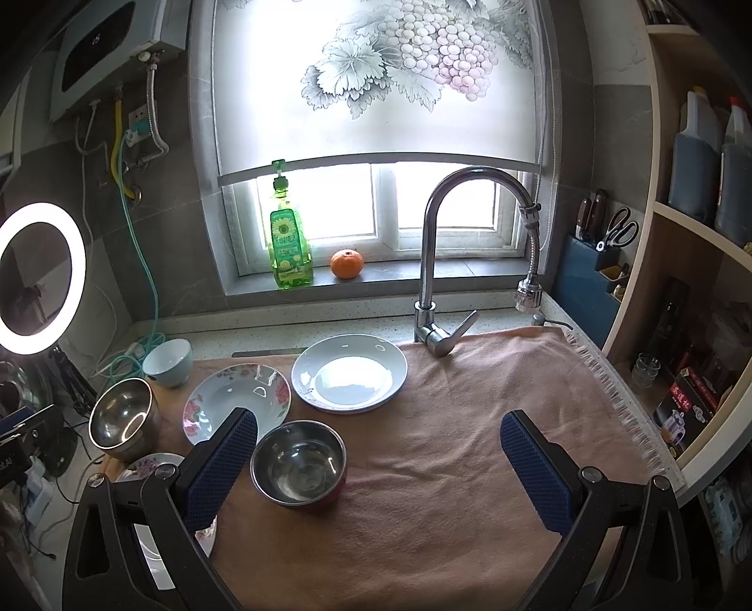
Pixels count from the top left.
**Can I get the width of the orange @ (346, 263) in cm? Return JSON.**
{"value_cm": 7.2}

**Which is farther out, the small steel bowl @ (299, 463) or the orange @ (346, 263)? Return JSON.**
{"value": "orange"}

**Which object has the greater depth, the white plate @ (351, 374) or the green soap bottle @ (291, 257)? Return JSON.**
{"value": "green soap bottle"}

